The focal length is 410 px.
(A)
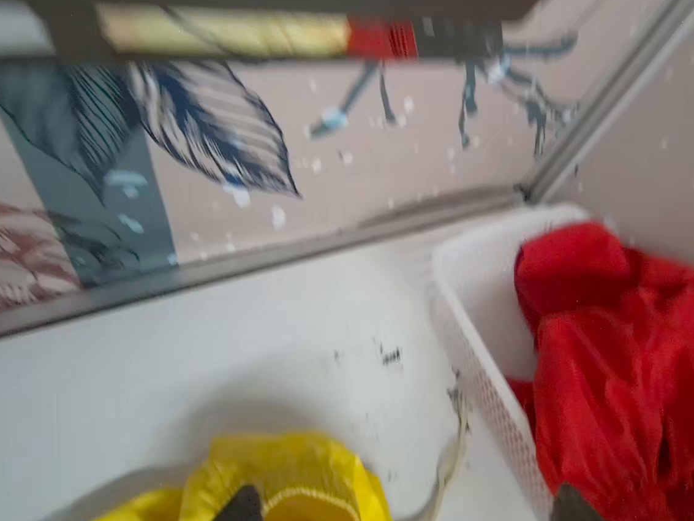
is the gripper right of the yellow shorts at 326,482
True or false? true
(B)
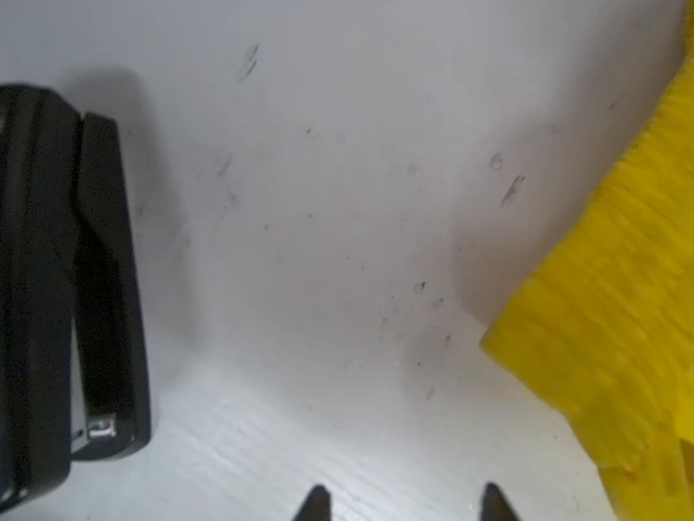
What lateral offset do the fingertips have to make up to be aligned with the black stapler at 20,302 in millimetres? About 88 mm left, I think.
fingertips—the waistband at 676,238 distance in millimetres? Looks like 94 mm.
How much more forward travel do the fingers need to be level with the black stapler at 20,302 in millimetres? Roughly 22 mm.
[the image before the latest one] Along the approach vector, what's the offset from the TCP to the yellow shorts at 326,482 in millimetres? 135 mm ahead.
